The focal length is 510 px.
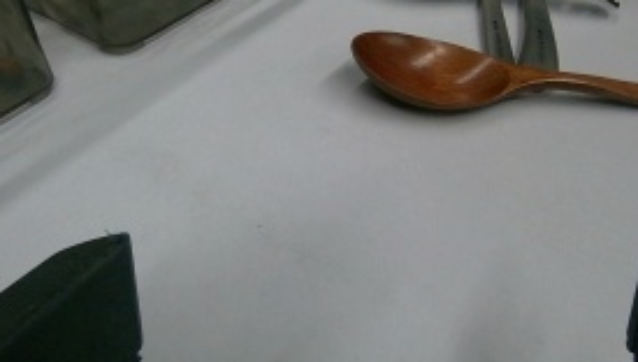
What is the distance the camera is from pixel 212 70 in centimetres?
21.1

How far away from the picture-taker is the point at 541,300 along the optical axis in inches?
5.80

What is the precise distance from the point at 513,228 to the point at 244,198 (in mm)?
90

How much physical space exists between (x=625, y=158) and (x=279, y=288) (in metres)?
0.146

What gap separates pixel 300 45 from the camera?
8.99 inches

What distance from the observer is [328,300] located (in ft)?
0.467

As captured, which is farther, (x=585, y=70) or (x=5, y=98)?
(x=585, y=70)

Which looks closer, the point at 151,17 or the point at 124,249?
the point at 124,249

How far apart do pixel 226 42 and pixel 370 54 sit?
67mm

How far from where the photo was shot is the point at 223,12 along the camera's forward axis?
240 mm

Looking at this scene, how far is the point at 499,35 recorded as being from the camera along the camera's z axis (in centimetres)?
24.0

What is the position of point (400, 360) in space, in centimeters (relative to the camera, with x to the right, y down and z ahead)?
(2.2, 4.8, 13.1)

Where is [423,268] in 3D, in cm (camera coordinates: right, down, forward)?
(3.2, 2.7, 15.2)

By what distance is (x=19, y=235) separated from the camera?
15.0 centimetres

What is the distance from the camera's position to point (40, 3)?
8.67 inches

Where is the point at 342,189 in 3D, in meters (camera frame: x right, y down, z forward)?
(0.008, 0.003, 0.172)

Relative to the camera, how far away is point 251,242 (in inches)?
6.08

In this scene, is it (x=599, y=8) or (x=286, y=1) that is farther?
(x=599, y=8)

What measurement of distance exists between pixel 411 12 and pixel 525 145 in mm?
98

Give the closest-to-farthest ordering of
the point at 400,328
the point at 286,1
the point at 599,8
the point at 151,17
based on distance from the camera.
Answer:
the point at 400,328 → the point at 151,17 → the point at 286,1 → the point at 599,8

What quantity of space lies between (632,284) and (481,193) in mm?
55

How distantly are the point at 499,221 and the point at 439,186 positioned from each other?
24mm

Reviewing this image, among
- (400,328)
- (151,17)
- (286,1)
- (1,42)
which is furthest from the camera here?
(286,1)
